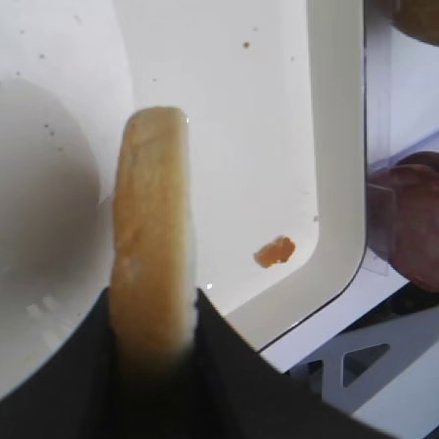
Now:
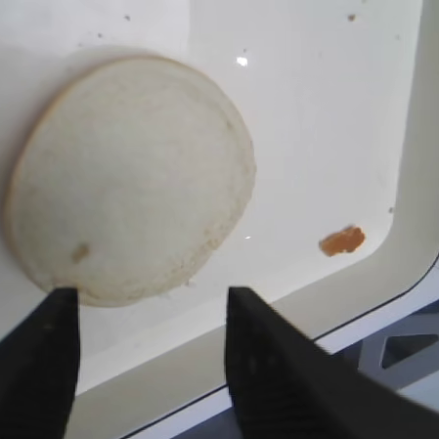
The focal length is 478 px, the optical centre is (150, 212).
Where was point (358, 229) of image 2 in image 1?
[287, 239]
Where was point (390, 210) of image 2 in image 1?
[315, 219]
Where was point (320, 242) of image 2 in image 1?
[255, 255]
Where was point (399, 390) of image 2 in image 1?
[362, 406]
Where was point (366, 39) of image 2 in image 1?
[262, 63]
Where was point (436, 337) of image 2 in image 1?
[387, 346]
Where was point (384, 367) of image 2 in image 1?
[345, 386]
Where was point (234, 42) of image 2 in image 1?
[143, 70]
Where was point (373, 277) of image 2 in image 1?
[310, 283]
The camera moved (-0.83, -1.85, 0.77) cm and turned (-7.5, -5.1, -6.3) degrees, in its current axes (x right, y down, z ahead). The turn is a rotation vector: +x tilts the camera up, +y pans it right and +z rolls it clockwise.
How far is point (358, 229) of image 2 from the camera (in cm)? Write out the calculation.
Match in image 1: (287, 239)
Lens distortion: small
Corrected for the turn = (287, 239) rotated by (7.5, 5.1, 6.3) degrees = (334, 194)
Disparity in y = 194 - 229 = -35 px
Pixels from centre = 194 - 212 = -18 px
Depth = (focal length * move down - pixels from centre * move ahead) / disparity = (478 * (-1.85) - (-18) * 0.77) / (-35) = (-884.3 - (-13.86)) / (-35) = -870.44 / (-35) = 24.9 cm
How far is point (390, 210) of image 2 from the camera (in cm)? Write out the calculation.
Match in image 1: (315, 219)
Lens distortion: small
Corrected for the turn = (315, 219) rotated by (7.5, 5.1, 6.3) degrees = (367, 177)
Disparity in y = 177 - 210 = -33 px
Pixels from centre = 177 - 212 = -35 px
Depth = (focal length * move down - pixels from centre * move ahead) / disparity = (478 * (-1.85) - (-35) * 0.77) / (-33) = (-884.3 - (-26.95)) / (-33) = -857.35 / (-33) = 26.0 cm
